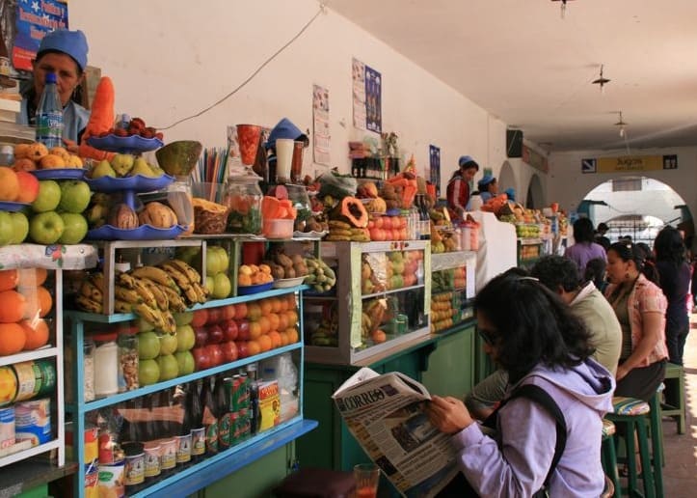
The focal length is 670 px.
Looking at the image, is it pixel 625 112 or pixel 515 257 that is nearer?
pixel 515 257

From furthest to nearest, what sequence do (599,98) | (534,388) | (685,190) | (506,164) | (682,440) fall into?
1. (685,190)
2. (506,164)
3. (599,98)
4. (682,440)
5. (534,388)

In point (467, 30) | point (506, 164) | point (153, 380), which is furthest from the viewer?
point (506, 164)

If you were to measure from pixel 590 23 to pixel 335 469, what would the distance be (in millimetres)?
5138

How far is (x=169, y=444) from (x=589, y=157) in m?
16.4

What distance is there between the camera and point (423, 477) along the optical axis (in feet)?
6.41

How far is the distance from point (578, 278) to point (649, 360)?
99 centimetres

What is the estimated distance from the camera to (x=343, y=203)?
362 centimetres

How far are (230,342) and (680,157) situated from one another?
16399 millimetres

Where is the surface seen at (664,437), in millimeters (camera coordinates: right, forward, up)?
(2497, 5316, -1488)

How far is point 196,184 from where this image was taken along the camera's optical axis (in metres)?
2.63

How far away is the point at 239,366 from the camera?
101 inches

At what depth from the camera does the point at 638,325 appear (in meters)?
4.02

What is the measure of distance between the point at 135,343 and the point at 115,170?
1.78 ft

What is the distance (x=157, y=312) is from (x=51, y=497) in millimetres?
563

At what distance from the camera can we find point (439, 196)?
8625mm

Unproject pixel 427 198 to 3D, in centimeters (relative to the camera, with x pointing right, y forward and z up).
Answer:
(59, 499, 37)

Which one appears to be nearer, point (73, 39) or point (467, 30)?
point (73, 39)

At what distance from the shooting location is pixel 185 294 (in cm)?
215

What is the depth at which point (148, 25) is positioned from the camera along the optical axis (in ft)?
12.2

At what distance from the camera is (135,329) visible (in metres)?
2.14

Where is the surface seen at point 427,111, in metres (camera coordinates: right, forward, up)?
(0.95, 8.11, 1.65)

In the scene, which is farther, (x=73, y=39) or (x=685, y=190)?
(x=685, y=190)
